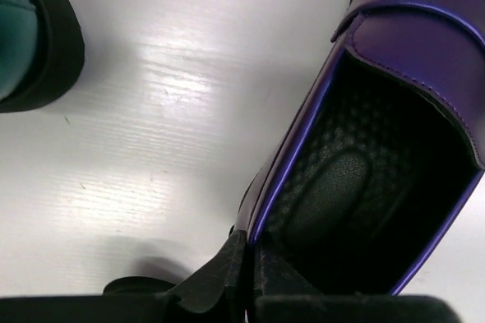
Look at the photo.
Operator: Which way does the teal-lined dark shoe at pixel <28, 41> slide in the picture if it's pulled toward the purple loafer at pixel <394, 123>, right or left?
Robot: right
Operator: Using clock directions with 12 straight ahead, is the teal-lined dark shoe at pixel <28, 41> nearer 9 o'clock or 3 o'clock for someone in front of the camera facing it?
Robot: 3 o'clock
